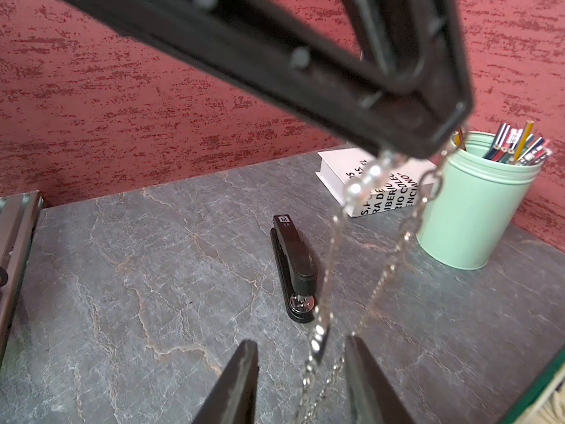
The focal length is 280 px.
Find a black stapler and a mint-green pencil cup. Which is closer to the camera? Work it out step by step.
Black stapler: at (295, 262), depth ≈ 31.0 cm
Mint-green pencil cup: at (467, 218), depth ≈ 35.9 cm
Compare the depths: 31.0 < 35.9
Closer to the camera: black stapler
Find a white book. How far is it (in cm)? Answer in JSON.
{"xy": [344, 172], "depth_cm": 51.5}
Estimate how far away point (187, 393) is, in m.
0.253
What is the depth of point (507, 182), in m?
0.323
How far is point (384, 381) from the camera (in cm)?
7.4
